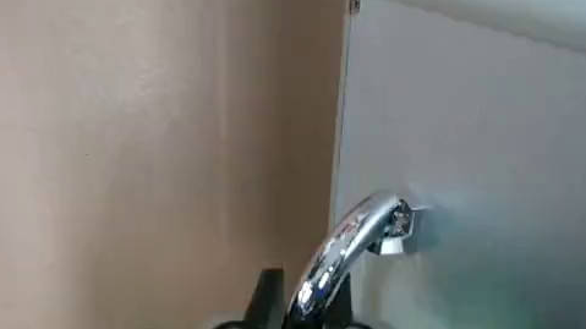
- State the lateral offset of the slim chrome handle located at (333,270) with respect to the gripper tips.
- 9 mm to the right
- What's the image-vertical offset of the slim chrome handle located at (333,270) from the gripper's line in the wrist camera?
- 13 mm up
